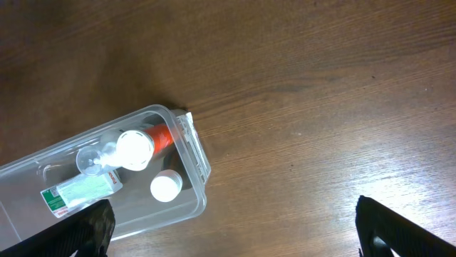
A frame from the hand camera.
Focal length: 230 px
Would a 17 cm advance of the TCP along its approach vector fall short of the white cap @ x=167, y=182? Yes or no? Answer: no
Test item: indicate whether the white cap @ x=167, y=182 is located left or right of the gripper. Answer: Left, judging by the image.
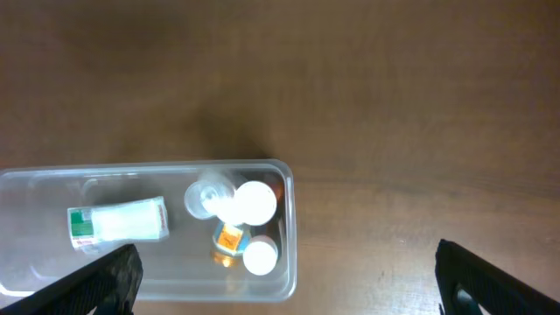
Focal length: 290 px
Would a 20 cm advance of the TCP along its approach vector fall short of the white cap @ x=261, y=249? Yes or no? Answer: no
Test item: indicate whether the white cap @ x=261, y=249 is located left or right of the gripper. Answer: Left, judging by the image.
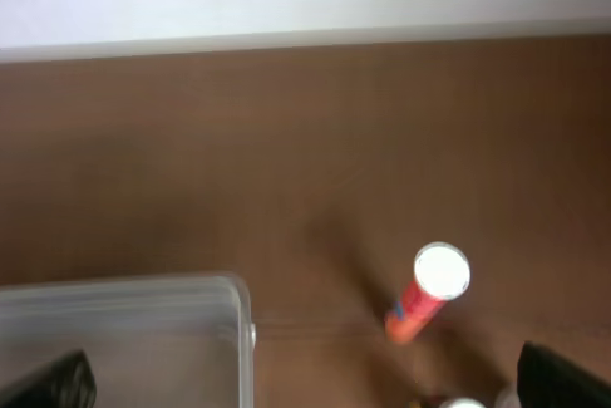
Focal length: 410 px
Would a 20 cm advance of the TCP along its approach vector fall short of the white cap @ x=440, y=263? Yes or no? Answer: no
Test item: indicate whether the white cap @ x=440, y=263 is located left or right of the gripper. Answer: Right, judging by the image.
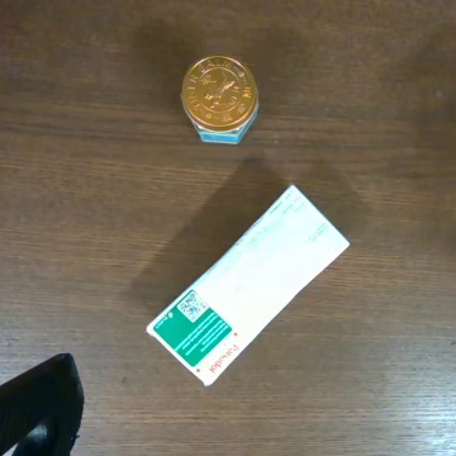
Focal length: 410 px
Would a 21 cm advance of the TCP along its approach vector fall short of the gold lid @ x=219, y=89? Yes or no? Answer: no
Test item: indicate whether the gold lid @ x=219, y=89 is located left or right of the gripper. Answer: Left, judging by the image.
